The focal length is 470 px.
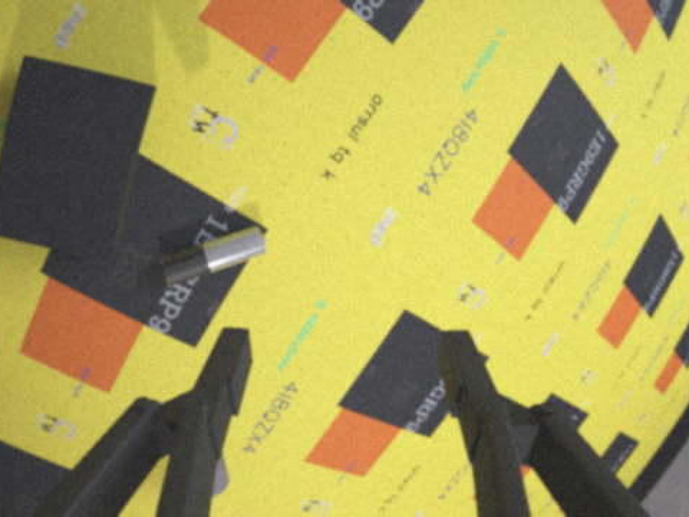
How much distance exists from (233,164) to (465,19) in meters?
0.15

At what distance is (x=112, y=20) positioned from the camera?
0.573ft

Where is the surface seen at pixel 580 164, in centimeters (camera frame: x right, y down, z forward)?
(16.8, -6.7, 30.0)

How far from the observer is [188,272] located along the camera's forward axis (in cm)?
21.2

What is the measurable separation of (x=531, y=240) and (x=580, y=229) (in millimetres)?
52

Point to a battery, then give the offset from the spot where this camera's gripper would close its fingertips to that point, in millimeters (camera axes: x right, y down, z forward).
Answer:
(214, 256), offset (-62, -31, 60)

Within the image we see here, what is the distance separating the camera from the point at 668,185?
35.2 cm

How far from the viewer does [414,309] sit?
285 mm

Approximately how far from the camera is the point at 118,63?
0.18 metres

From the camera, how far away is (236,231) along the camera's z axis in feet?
0.75

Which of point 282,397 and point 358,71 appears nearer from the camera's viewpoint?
point 358,71

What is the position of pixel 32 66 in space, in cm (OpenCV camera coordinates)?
(-12.0, -7.4, 14.3)

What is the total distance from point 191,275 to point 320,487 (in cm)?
19.1

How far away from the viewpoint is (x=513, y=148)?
0.27 metres

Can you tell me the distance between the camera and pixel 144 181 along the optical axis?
20.5 cm

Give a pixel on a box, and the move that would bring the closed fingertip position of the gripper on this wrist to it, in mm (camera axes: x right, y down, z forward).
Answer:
(69, 157), offset (-109, -69, 5)

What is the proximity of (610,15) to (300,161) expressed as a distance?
0.25 metres
